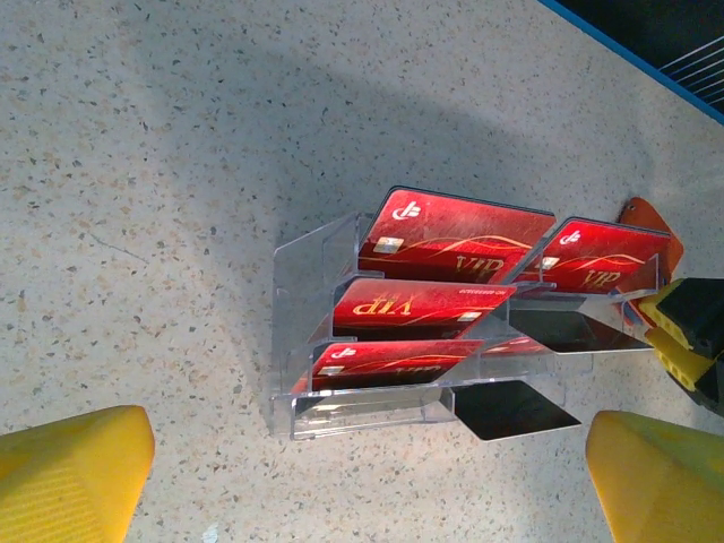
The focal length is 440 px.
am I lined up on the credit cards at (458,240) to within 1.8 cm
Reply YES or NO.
NO
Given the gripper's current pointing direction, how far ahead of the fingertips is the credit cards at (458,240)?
10.3 cm
